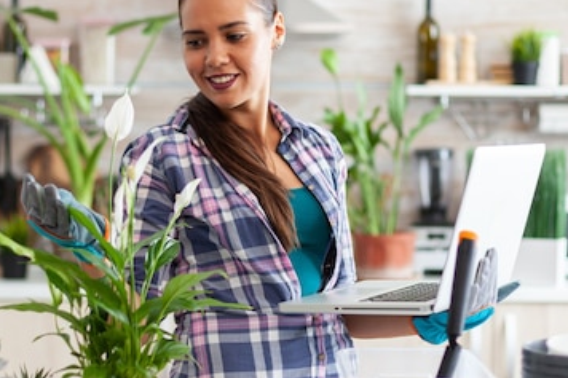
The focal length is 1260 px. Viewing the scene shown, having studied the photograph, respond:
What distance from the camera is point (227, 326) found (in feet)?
6.77

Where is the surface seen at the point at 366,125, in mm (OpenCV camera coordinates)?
(252, -196, 3871)

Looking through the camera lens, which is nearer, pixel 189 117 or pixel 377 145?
pixel 189 117

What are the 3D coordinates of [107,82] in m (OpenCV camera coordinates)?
(-0.57, -0.35, 4.10)

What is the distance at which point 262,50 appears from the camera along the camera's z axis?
2.09 meters

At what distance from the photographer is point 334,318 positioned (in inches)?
83.8

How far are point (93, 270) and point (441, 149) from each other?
47.8 inches

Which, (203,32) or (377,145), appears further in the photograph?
(377,145)

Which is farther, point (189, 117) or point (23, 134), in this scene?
point (23, 134)

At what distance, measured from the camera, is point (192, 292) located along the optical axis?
1669 mm

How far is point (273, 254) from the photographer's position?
2.09 metres

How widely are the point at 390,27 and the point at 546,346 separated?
268 cm

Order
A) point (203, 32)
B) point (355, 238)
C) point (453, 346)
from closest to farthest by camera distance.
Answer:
point (453, 346) < point (203, 32) < point (355, 238)

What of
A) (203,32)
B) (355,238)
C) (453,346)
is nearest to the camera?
(453,346)

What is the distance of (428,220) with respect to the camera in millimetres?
4117

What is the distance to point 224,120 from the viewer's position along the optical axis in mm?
2148

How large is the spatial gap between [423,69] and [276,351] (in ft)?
7.32

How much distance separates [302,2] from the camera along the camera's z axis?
3.97 meters

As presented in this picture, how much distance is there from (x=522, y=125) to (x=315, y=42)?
75 cm

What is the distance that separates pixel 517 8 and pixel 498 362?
1.22 meters

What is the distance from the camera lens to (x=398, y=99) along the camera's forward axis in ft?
12.9

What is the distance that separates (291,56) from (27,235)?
1049 mm

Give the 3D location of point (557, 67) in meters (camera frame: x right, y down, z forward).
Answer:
(0.88, -0.39, 4.07)
